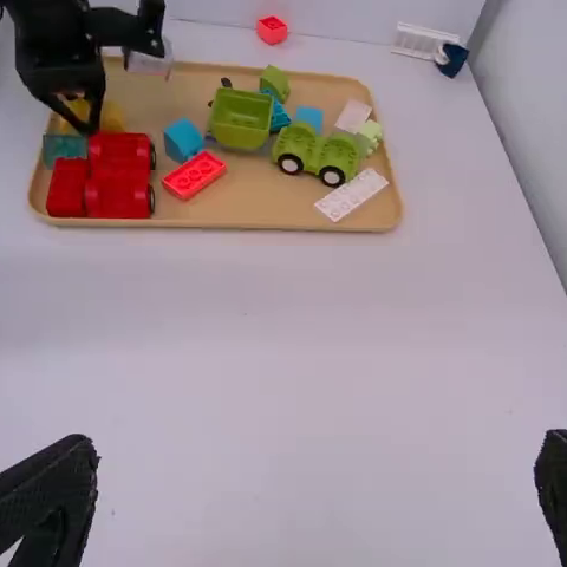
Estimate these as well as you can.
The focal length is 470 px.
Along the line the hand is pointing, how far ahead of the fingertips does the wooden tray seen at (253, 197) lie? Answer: 418 mm
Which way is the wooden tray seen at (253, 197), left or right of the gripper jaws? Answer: Left
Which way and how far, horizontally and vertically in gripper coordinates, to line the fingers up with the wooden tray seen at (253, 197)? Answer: Left 70 mm and down 56 mm
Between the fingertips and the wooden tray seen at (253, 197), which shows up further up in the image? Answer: The wooden tray seen at (253, 197)
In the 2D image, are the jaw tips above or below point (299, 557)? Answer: Above
